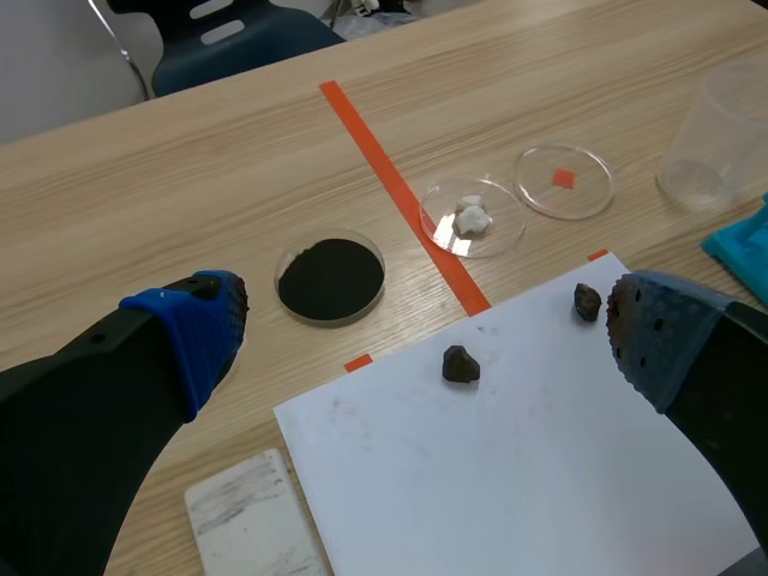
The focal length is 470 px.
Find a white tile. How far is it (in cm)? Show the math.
Pixel: (253, 510)
Edge pixels: (199, 555), (304, 510)
Size in pixels = √((304 - 199)² + (555 - 510)²) = 114 px
Actual size ≈ 6.3 cm
Distance = focal length × actual size / size in pixels = 470 × 6.3 / 114 = 26.0 cm
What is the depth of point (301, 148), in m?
0.461
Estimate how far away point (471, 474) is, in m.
0.300
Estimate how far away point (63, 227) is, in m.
0.413
